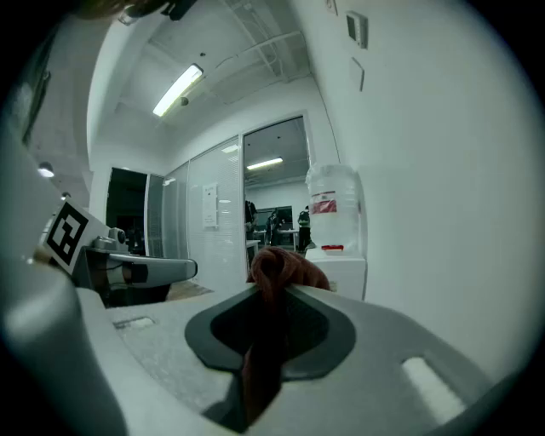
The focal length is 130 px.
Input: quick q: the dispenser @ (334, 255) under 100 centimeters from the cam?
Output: yes
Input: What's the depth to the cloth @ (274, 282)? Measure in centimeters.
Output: roughly 9.1 centimeters
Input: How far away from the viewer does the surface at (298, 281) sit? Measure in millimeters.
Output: roughly 97 millimeters
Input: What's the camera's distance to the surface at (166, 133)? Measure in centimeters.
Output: roughly 232.3 centimeters
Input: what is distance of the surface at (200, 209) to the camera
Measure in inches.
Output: roughly 76.0 inches
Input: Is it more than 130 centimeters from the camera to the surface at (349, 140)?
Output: no
